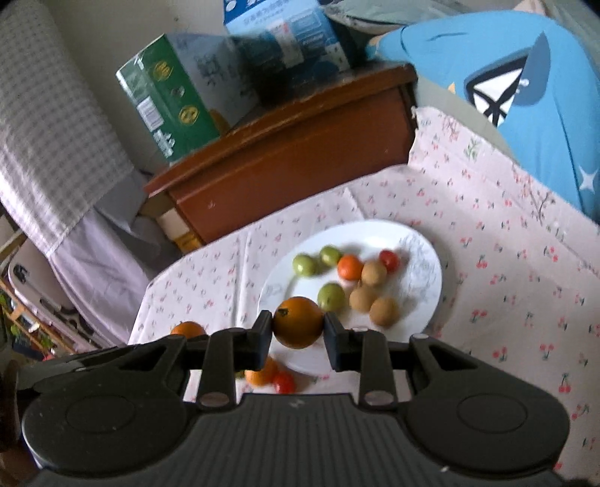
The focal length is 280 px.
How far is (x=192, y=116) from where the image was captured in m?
0.366

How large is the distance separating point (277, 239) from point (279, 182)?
0.099 m

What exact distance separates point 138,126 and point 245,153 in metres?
0.554

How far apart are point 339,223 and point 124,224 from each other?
1.667ft

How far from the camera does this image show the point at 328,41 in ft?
1.481

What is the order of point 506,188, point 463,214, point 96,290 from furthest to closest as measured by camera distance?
point 96,290 > point 463,214 > point 506,188

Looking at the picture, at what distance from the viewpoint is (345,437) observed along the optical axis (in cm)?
4.4

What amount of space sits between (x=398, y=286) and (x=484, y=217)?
14.1 centimetres

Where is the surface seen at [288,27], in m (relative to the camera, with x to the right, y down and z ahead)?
(-0.017, -0.477, 0.450)

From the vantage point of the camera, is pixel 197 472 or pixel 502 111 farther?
pixel 502 111

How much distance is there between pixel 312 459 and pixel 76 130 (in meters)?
0.780

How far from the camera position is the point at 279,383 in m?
0.233

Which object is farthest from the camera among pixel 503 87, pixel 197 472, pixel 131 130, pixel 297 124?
pixel 131 130

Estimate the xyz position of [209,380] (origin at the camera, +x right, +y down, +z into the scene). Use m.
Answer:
(-0.022, 0.033, 0.064)

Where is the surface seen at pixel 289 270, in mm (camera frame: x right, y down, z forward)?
(-9, 23, 349)

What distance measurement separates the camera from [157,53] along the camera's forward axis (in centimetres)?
29.3

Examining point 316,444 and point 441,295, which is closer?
point 316,444

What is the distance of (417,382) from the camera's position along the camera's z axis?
0.070 metres

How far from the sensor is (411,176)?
0.400 meters

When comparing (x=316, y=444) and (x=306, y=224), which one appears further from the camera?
(x=306, y=224)

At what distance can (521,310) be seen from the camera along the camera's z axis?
0.597 ft

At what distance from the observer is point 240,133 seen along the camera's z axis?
1.262 ft

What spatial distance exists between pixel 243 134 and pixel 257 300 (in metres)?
0.241
